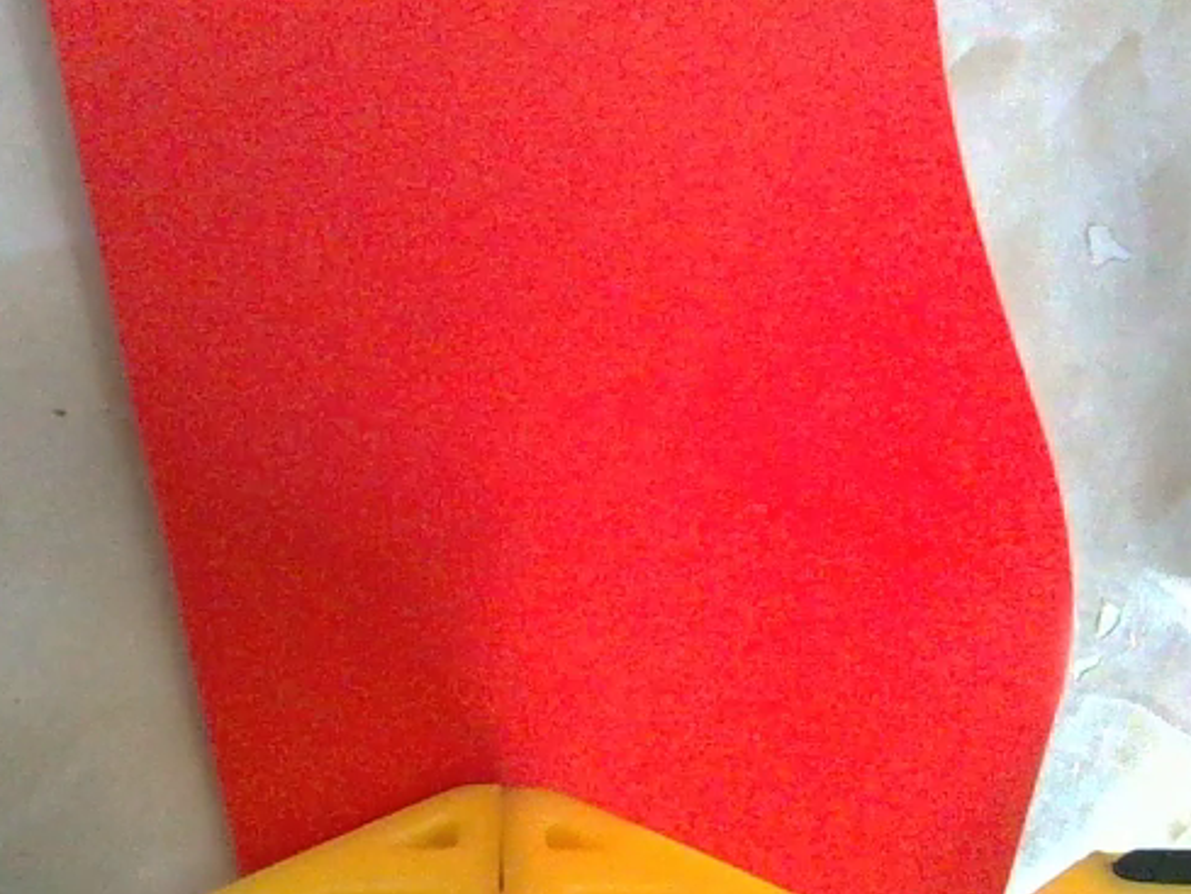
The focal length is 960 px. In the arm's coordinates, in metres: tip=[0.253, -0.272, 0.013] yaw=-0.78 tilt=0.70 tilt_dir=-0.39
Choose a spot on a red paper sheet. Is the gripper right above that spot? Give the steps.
Red paper sheet: pixel (597, 456)
Going straight down, the gripper lands at: (489, 829)
Offset right in the image ≈ 0.013 m
Offset up in the image ≈ 0.037 m
Image right, in the arm's axes = (cos(yaw), sin(yaw)) = (cos(-0.78), sin(-0.78)) = (0.711, -0.703)
Image up, in the arm's axes = (-sin(yaw), cos(yaw)) = (0.703, 0.711)
Move = offset right × image right + offset up × image up = 0.013 × (0.711, -0.703) + 0.037 × (0.703, 0.711) = (0.035, 0.017) m
Target = tip + move = (0.253, -0.272) + (0.035, 0.017) = (0.288, -0.255) m
Length of the move = √(0.035² + 0.017²) = 0.039 m
Lined up (within 0.02 m)? 0.039 ≥ 0.02, so no
